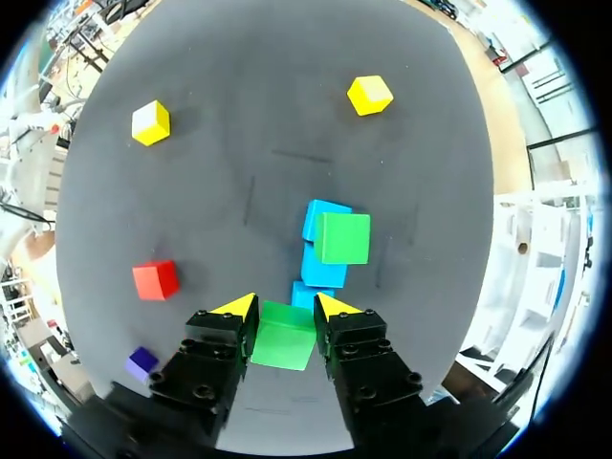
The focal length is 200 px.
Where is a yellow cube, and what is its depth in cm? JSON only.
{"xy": [368, 93], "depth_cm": 14.5}
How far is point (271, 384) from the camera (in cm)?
16.5
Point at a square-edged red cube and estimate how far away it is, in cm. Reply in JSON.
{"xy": [156, 279], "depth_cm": 13.3}
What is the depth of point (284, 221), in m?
0.168
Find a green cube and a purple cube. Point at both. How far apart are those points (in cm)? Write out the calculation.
Green cube: pixel (342, 233), depth: about 11.1 cm
Purple cube: pixel (147, 362), depth: about 14.4 cm
Difference in the image plane: about 25.1 cm
Depth difference = 14.4 - 11.1 = 3.3 cm
Straight-line distance = sqrt(difference in the image plane^2 + depth difference^2) = sqrt(25.1^2 + 3.3^2) = 25.3 cm
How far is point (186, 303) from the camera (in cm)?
16.2
